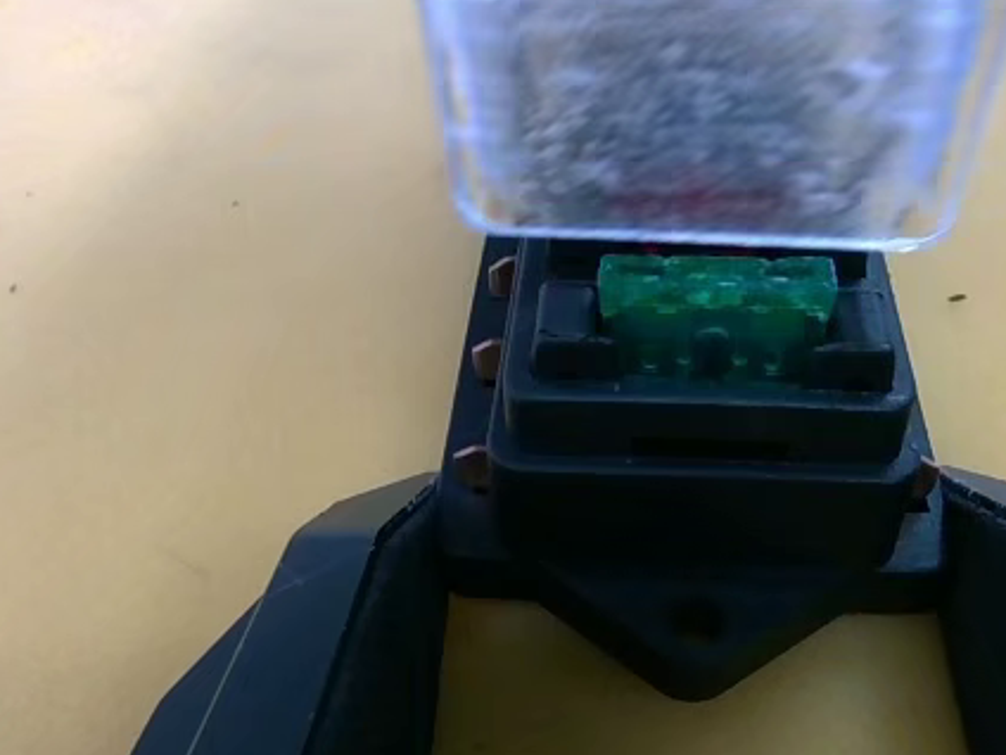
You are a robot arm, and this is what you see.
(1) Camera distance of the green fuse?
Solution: 3.3 inches
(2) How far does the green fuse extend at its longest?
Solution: 0.8 inches
